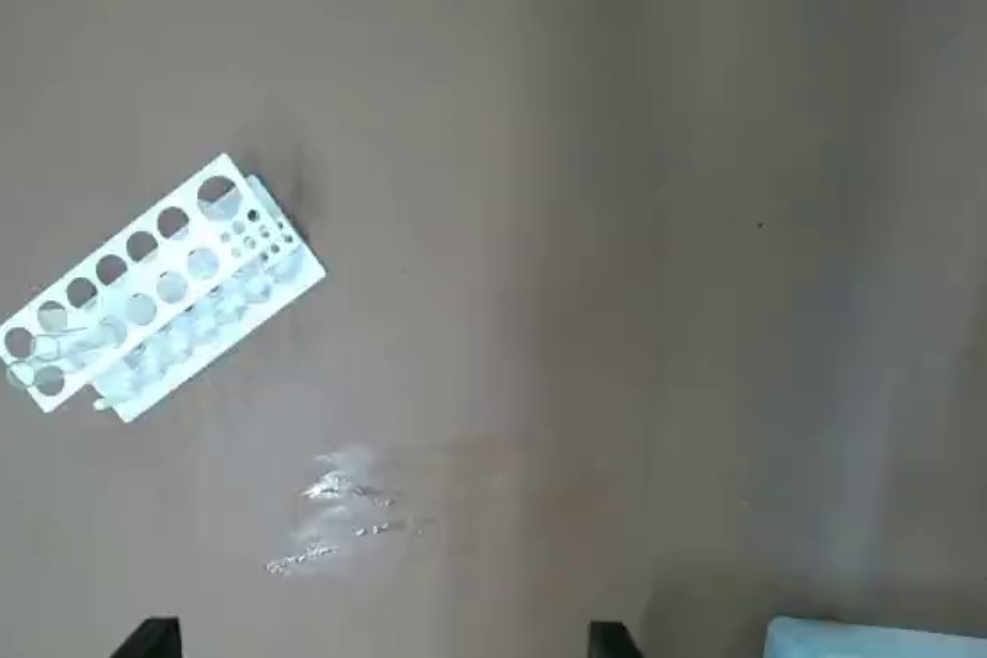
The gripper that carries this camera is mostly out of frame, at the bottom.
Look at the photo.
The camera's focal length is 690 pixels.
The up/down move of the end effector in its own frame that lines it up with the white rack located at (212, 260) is 0.11 metres up.
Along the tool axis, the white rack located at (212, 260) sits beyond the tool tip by 0.34 metres.
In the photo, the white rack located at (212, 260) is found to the left of the gripper.
